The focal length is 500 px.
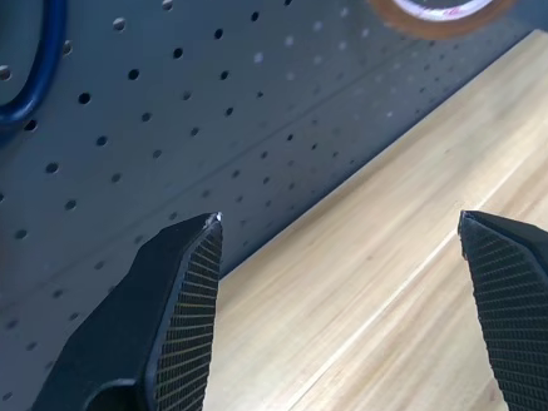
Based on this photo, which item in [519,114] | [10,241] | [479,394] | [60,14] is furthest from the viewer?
[519,114]

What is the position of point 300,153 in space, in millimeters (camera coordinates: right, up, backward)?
(19, 38, -361)

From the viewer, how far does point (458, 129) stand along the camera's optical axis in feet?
1.530

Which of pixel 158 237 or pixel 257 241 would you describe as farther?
pixel 257 241

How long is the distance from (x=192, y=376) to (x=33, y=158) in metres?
0.165

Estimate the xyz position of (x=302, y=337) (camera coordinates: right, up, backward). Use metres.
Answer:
(0.020, -0.089, -0.335)

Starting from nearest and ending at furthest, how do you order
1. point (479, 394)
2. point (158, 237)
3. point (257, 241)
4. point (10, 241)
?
1. point (158, 237)
2. point (10, 241)
3. point (479, 394)
4. point (257, 241)

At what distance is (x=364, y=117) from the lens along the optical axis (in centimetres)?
39.8

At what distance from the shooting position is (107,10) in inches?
7.62

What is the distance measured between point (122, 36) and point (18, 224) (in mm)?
96

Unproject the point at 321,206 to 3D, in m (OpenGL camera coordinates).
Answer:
(0.040, 0.000, -0.412)

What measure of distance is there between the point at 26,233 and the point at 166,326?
192 mm

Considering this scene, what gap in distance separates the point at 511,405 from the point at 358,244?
11.86 inches

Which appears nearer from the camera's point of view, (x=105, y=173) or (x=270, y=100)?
(x=105, y=173)

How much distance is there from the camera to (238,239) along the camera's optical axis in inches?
14.47

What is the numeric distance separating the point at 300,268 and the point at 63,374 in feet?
1.029

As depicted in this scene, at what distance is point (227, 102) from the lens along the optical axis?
0.275 m

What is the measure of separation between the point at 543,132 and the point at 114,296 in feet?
1.591

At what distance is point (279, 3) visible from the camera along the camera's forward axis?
0.257m

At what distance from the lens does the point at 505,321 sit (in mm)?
84

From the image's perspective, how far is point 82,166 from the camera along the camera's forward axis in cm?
23.1

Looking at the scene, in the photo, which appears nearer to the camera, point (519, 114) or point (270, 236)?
point (270, 236)

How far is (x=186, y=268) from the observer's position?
0.078 meters
